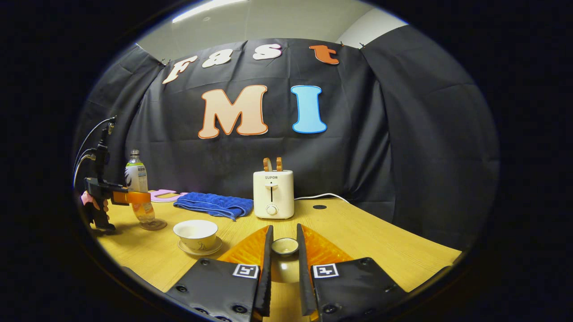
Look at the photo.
What's the depth to the lid at 284,246?

From the look of it, the lid at 284,246 is 11.3 centimeters from the camera.

How much larger is the depth of the toaster at 273,194 than that of the desk at 367,241?

Behind the desk at 367,241, at a greater camera distance, sits the toaster at 273,194, by 20.2 centimeters.

Is the blue towel at 214,205 at less than 32 centimeters from the camera?

Nope

How much distance separates the camera from point 322,204?

Point 322,204 lies at roughly 64.7 centimeters from the camera.

depth from camera for the cup at 195,232

Measured from the camera, the cup at 195,232 is 22.5 centimeters away.

Is point 363,138 more remote from the camera than point 342,216?

Yep

How far into the scene is point 288,77, counting from the camera?

Seen from the camera, point 288,77 lies at a depth of 69.7 centimeters.

